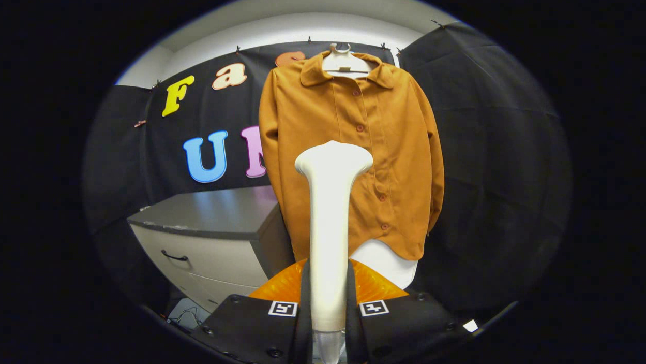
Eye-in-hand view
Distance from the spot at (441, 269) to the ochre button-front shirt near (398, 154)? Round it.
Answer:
Straight line: 33 inches.
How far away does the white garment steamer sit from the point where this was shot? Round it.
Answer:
About 5 inches.
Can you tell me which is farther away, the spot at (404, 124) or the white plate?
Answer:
I can't spot any white plate.
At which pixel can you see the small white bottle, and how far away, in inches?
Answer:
I can't answer that: there isn't a small white bottle in the photo.
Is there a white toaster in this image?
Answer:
no
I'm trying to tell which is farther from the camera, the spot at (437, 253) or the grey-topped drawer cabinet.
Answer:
That would be the spot at (437, 253).
